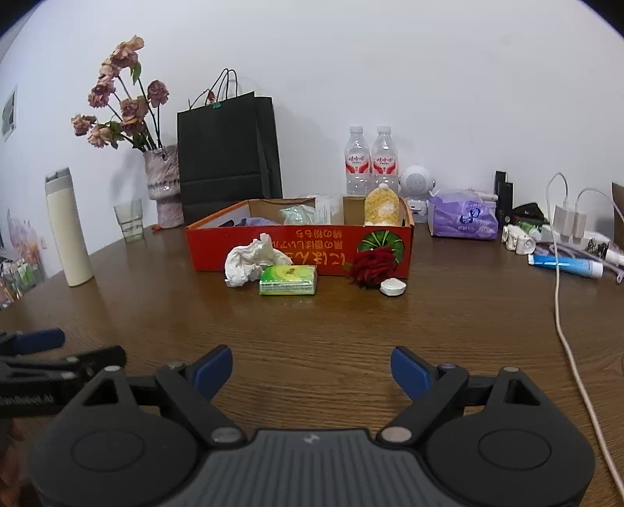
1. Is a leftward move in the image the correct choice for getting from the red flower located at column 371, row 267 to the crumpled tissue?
yes
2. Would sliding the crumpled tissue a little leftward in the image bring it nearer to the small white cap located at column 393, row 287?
no
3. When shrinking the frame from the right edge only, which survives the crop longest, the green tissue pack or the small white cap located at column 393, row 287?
the green tissue pack
